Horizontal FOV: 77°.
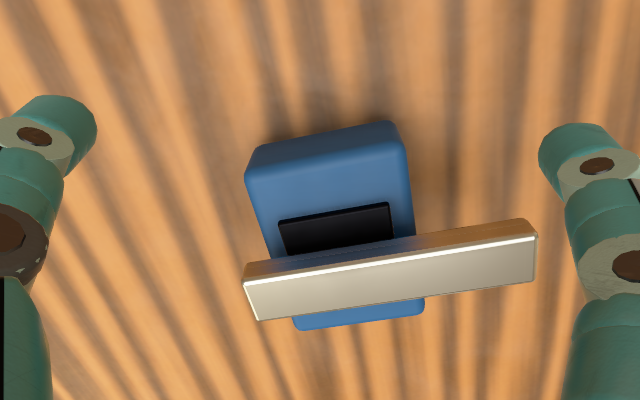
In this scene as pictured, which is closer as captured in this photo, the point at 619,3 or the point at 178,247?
the point at 619,3

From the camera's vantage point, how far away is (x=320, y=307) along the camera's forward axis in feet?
0.800

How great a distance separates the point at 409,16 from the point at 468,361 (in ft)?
1.040

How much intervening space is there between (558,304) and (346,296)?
0.224 metres

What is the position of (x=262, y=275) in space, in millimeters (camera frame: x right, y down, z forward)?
(-34, 44, 236)

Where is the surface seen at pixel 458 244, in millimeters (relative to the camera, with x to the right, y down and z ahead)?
(76, 24, 222)

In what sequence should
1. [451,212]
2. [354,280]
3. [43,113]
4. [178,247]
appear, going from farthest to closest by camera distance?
[178,247], [451,212], [354,280], [43,113]

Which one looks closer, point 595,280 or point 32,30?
point 595,280

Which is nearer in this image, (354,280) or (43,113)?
(43,113)

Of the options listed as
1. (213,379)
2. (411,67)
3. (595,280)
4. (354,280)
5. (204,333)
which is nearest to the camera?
(595,280)

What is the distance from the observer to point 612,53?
0.248m

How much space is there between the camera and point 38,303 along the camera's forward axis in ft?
1.189

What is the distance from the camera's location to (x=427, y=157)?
11.21 inches

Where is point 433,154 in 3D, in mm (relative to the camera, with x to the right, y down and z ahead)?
(80, -32, 283)

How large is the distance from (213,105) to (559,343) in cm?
36.8

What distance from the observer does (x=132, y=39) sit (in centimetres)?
24.9

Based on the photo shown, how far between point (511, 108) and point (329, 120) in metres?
0.120

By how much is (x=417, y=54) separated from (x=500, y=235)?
0.394 feet

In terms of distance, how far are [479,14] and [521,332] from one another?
27.9 cm

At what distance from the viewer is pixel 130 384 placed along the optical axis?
41.7 cm

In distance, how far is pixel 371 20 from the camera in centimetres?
24.1

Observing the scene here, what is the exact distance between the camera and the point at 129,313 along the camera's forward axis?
36.6 centimetres

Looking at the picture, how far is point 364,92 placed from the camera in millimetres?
263
